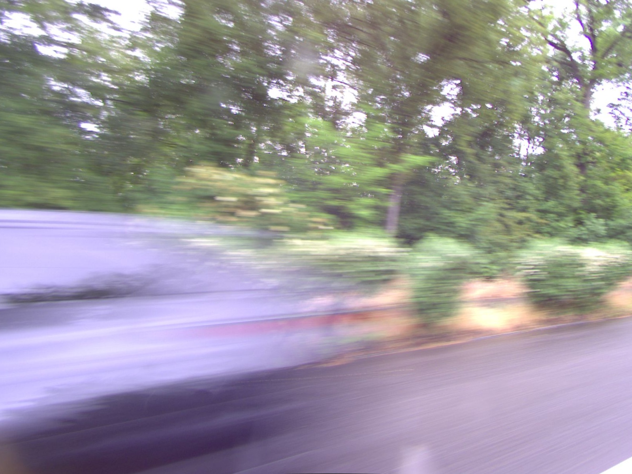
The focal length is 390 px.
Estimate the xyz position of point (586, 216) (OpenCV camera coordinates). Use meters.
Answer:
(15.69, -1.17, 21.84)

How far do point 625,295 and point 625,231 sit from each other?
13699 mm

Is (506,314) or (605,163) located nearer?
(506,314)

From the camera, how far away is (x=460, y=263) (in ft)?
20.9

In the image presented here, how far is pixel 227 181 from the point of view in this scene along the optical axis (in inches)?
396

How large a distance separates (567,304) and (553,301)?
0.26m

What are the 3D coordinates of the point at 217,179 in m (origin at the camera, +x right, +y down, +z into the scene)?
(-2.62, -1.48, 10.46)

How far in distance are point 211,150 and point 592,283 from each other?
13.1 m

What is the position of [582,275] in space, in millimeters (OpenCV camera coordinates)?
(5571, 780, 7871)

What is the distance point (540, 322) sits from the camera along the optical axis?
24.3 ft

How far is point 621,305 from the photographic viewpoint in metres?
8.96

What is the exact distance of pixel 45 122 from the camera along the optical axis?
11.4 m

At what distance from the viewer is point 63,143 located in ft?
37.9

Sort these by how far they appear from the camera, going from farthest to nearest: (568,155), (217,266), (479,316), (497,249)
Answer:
1. (568,155)
2. (497,249)
3. (479,316)
4. (217,266)

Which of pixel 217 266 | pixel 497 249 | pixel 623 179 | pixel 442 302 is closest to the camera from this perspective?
pixel 217 266

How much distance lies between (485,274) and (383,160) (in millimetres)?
6325

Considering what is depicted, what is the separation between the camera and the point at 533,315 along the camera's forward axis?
7.59 meters

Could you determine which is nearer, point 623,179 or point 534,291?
point 534,291

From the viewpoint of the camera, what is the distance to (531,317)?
7.55m

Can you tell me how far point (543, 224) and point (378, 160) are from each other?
11.8m

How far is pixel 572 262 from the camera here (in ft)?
25.2

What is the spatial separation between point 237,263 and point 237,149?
1339cm
